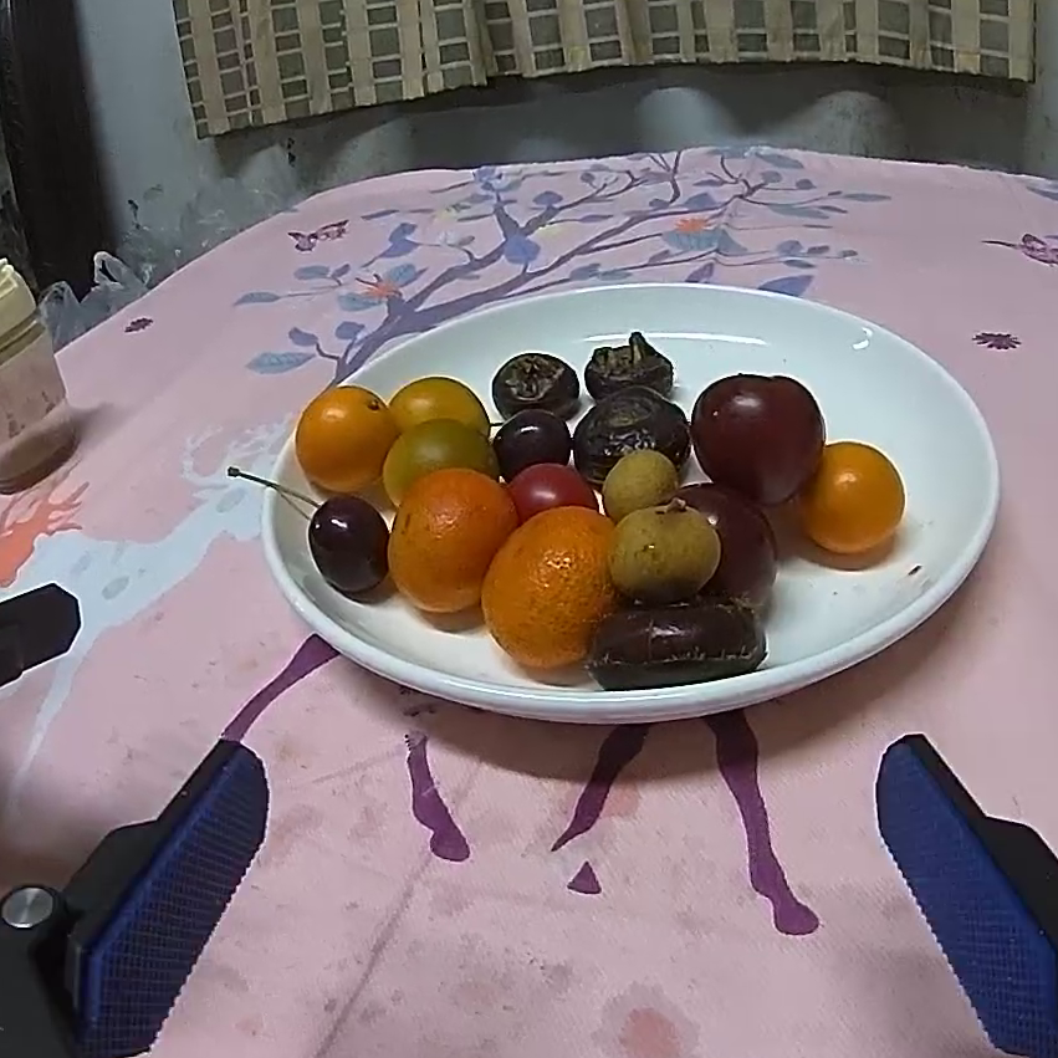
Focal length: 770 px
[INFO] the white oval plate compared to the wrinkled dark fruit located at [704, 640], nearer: wrinkled dark fruit
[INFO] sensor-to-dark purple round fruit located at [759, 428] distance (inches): 8
